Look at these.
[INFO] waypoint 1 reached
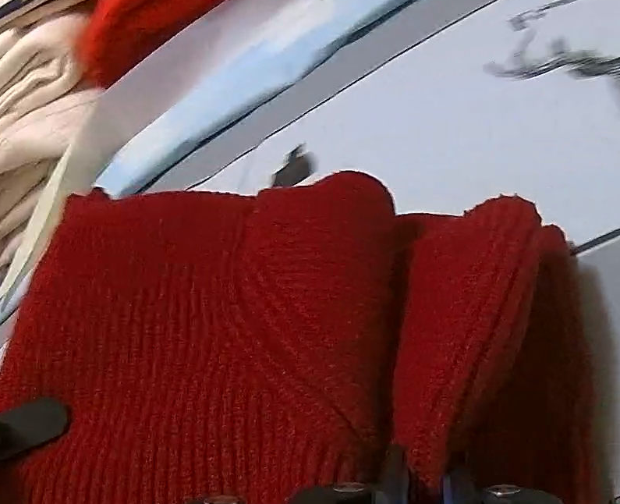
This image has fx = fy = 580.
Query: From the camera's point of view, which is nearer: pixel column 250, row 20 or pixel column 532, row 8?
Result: pixel column 532, row 8
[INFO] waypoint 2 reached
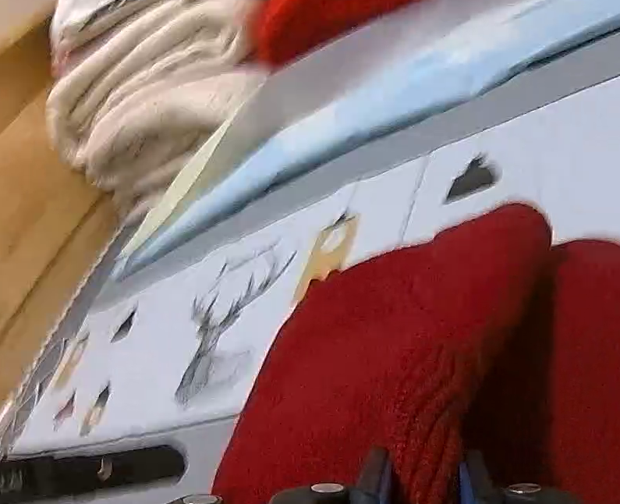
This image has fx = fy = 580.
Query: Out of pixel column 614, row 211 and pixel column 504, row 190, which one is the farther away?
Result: pixel column 504, row 190
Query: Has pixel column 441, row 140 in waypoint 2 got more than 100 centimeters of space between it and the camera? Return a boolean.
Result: false
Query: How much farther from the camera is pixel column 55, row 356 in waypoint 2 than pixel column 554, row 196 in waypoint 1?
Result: 80.6 centimeters
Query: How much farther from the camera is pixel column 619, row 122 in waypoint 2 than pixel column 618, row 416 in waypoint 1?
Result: 25.2 centimeters
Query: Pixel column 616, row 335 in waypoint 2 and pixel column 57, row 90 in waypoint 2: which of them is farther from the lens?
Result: pixel column 57, row 90 in waypoint 2
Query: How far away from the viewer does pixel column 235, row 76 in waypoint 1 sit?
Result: around 77.8 centimeters
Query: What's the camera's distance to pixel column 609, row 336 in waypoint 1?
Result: around 22.8 centimeters
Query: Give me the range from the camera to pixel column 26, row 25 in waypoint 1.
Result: around 93.2 centimeters
